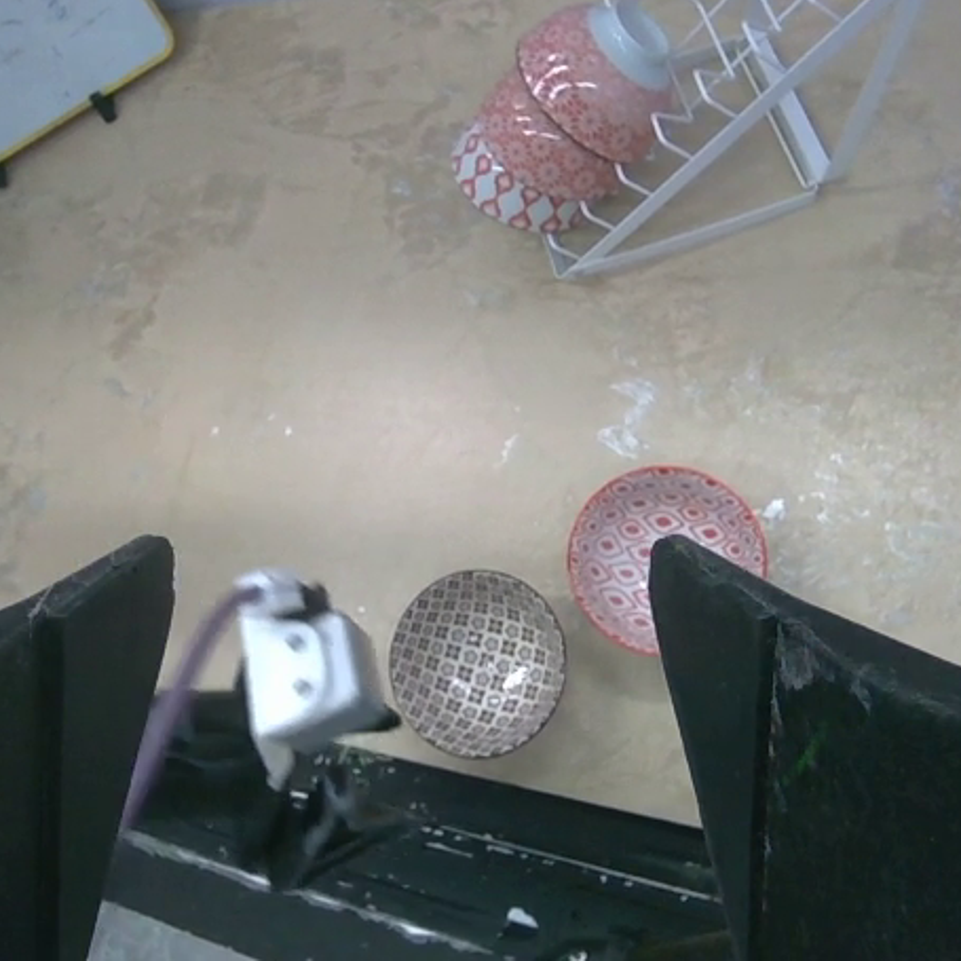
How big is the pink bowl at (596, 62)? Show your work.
True size ~ 9.1 cm
Edges: (550, 17), (650, 117)
Apparent size = sqrt((650 - 550)**2 + (117 - 17)**2) = 141 px
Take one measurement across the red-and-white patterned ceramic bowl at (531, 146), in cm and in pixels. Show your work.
True size ~ 10.2 cm
Edges: (488, 95), (592, 200)
Apparent size = sqrt((592 - 488)**2 + (200 - 95)**2) = 148 px
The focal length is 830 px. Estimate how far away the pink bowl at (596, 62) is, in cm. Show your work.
Depth = focal length * true size / apparent size = 830 * 9.1 / 141 = 53.6 cm
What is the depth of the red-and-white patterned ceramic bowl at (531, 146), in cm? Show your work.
Depth = focal length * true size / apparent size = 830 * 10.2 / 148 = 57.2 cm
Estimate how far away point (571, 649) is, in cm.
56.0
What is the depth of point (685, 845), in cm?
50.6
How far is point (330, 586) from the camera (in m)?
0.634
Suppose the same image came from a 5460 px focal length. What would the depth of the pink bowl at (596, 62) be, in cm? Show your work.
Depth = focal length * true size / apparent size = 5460 * 9.1 / 141 = 352.4 cm
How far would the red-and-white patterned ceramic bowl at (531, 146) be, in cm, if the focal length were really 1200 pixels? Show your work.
Depth = focal length * true size / apparent size = 1200 * 10.2 / 148 = 82.7 cm
